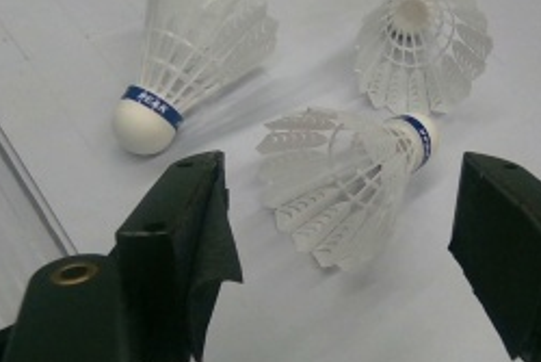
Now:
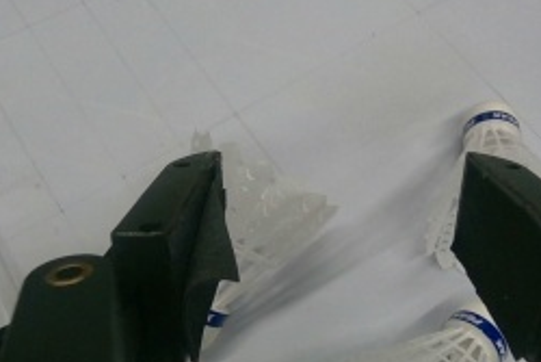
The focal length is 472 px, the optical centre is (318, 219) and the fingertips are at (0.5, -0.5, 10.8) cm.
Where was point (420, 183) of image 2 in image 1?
[352, 52]
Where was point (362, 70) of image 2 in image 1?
out of view
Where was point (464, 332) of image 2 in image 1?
[392, 124]
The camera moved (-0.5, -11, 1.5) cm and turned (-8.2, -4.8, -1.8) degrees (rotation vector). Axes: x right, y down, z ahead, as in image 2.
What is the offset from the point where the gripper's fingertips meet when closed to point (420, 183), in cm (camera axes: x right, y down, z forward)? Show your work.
In image 1: (352, 52)
Lens distortion: small
Without the rotation = (352, 52) rotated by (8.2, 4.8, 1.8) degrees = (402, -29)
Shift in y = -29 − 183 = -212 px
Pixels from centre = -29 − 219 = -248 px
Depth = (focal length × move down − pixels from centre × move ahead) / shift = (472 × (-11) − (-248) × 1.5) / (-212) = (-5192 − (-372)) / (-212) = -4820 / (-212) = 22.7 cm
Right of the camera = (x − centre x) × depth / focal length = (420 − 318) × 22.7 / 472 = 4.9 cm
Down from the camera = (y − centre y) × depth / focal length = (183 − 219) × 22.7 / 472 = -1.7 cm
Offset = (right, down, depth) − fingertips = (4.9, -1.7, 22.7) − (0.5, -0.5, 10.8) = (4.4, -1.2, 11.9) cm
Between the fingers? no
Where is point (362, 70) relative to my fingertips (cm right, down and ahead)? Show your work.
In image 1: out of view, so can't triangulate
Depth ≈ 24.6 cm
Right of the camera = (x − centre x) × depth / focal length = (362 − 318) × 24.6 / 472 = 2.3 cm
Down from the camera = (y − centre y) × depth / focal length = (70 − 219) × 24.6 / 472 = -7.8 cm
Offset = (right, down, depth) − fingertips = (2.3, -7.8, 24.6) − (0.5, -0.5, 10.8) = (1.8, -7.3, 13.8) cm
Between the fingers? no
